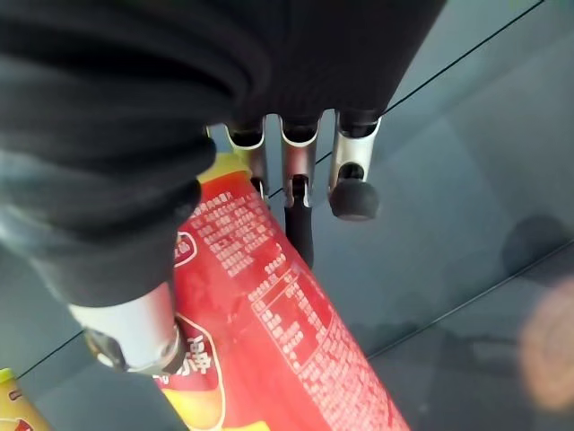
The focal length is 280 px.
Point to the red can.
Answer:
[270, 314]

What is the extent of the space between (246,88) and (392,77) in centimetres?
3.9

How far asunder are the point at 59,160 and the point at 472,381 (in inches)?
11.34

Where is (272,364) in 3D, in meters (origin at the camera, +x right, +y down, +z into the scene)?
(0.000, 0.040, 0.085)

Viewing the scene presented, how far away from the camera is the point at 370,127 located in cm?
10.9

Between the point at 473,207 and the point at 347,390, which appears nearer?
the point at 347,390

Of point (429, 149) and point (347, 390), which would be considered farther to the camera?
point (429, 149)

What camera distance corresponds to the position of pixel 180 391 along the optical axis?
0.087 meters

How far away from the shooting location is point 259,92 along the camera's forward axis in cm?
7.1

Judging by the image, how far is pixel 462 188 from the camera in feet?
0.905

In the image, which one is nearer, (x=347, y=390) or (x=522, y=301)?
(x=347, y=390)

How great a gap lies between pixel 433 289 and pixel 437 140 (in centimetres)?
14.8

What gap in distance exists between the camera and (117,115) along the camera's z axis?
41 millimetres

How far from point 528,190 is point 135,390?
48.5 centimetres

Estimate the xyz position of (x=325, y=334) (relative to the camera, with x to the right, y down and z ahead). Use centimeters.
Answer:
(1.7, 3.5, 9.4)

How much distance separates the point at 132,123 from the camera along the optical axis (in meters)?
0.044

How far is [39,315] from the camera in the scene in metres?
0.362

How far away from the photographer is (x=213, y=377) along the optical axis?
8.4 centimetres
